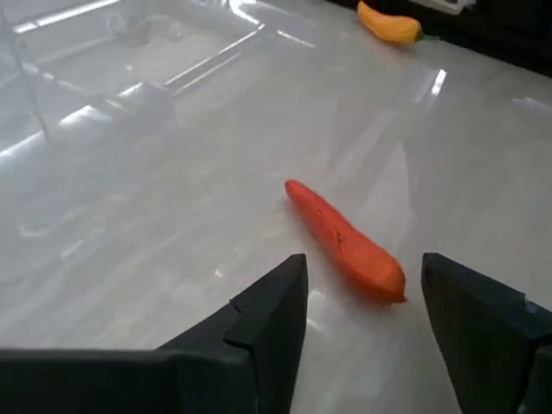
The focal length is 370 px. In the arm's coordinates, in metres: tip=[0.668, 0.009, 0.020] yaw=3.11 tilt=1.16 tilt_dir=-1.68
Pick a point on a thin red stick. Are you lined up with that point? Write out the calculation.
Thin red stick: at (343, 243)
Spot straight below the gripper: (363, 275)
Offset right in the picture ≈ -0.006 m
Offset up in the picture ≈ 0.009 m
Picture right, in the arm's axes = (cos(yaw), sin(yaw)) = (cos(3.11), sin(3.11)) = (-1.000, 0.032)
Picture up, in the arm's axes = (-sin(yaw), cos(yaw)) = (-0.032, -1.000)
Move = offset right × picture right + offset up × picture up = -0.006 × (-1.000, 0.032) + 0.009 × (-0.032, -1.000) = (0.006, -0.009) m
Goal = tip + move = (0.668, 0.009) + (0.006, -0.009) = (0.674, 0.000) m
Distance to move = √(0.006² + (-0.009)²) = 0.011 m
Lined up (within 0.02 m)? 0.011 < 0.02, so yes
